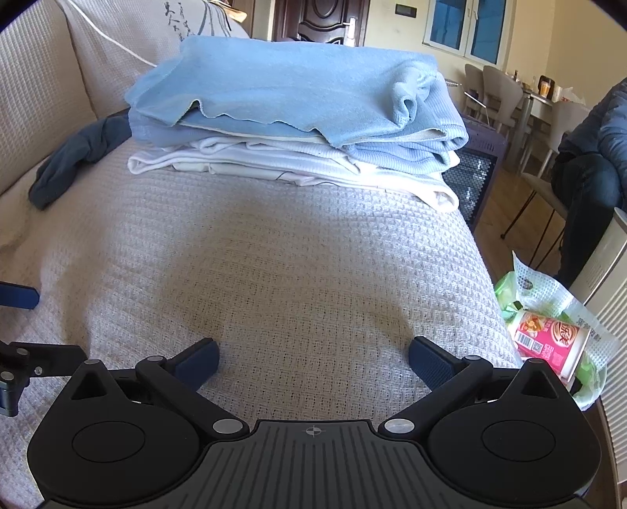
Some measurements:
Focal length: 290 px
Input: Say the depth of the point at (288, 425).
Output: Maybe 0.06 m.
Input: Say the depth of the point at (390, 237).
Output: Maybe 0.20 m.
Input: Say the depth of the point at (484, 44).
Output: Maybe 2.14 m.
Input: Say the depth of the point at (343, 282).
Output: Maybe 0.17 m.
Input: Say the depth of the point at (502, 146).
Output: Maybe 0.66 m.
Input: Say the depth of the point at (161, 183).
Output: Maybe 0.24 m.
